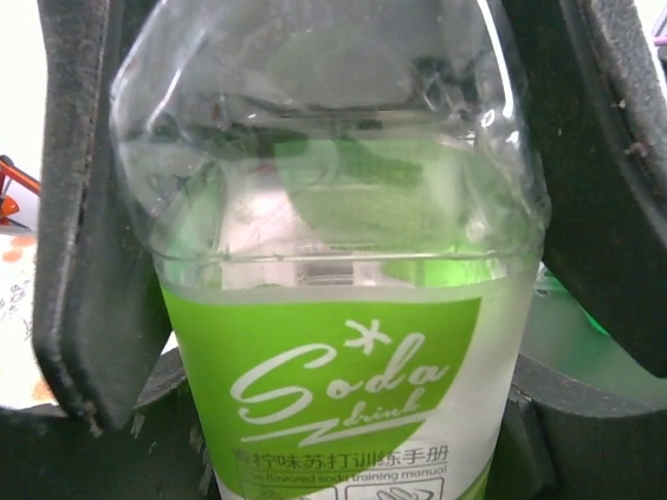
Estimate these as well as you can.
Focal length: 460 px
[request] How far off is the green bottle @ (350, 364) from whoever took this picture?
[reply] 6.2 centimetres.
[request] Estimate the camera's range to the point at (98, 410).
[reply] 5.2 centimetres.
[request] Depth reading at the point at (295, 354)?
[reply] 6.2 centimetres.
